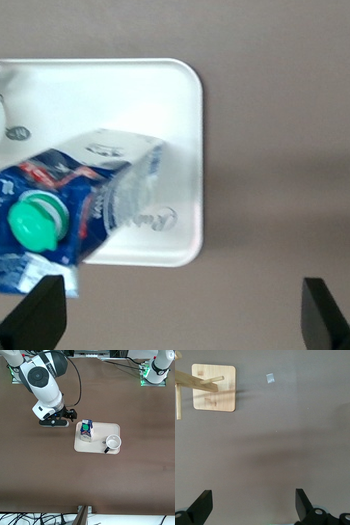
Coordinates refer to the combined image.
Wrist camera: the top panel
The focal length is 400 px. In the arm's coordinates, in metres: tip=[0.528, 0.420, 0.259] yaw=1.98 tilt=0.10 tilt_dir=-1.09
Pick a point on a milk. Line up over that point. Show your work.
Milk: pixel (78, 203)
Going straight down, the gripper lands at: (227, 168)
Error right in the image ~ -0.079 m
Error up in the image ~ 0.012 m (as if seen from straight overhead; perspective puts the point's pixel below the landing spot)
Image right, in the arm's axes = (cos(yaw), sin(yaw)) = (cos(1.98), sin(1.98)) = (-0.398, 0.917)
Image up, in the arm's axes = (-sin(yaw), cos(yaw)) = (-0.917, -0.398)
Move = error right * image right + error up * image up = -0.079 * (-0.398, 0.917) + 0.012 * (-0.917, -0.398) = (0.020, -0.077) m
Goal = tip + move = (0.528, 0.420) + (0.020, -0.077) = (0.548, 0.343) m
Distance to move = sqrt(0.020**2 + (-0.077)**2) = 0.080 m
Lined up already (within 0.02 m)? 0.080 >= 0.02, so no
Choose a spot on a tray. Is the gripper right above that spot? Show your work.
Tray: pixel (161, 99)
Going straight down, the gripper lands at: (227, 168)
Error right in the image ~ -0.068 m
Error up in the image ~ 0.073 m
Image right, in the arm's axes = (cos(yaw), sin(yaw)) = (cos(1.98), sin(1.98)) = (-0.398, 0.917)
Image up, in the arm's axes = (-sin(yaw), cos(yaw)) = (-0.917, -0.398)
Move = error right * image right + error up * image up = -0.068 * (-0.398, 0.917) + 0.073 * (-0.917, -0.398) = (-0.040, -0.091) m
Goal = tip + move = (0.528, 0.420) + (-0.040, -0.091) = (0.488, 0.329) m
Distance to move = sqrt((-0.040)**2 + (-0.091)**2) = 0.099 m
Lined up (within 0.02 m)? 0.099 >= 0.02, so no
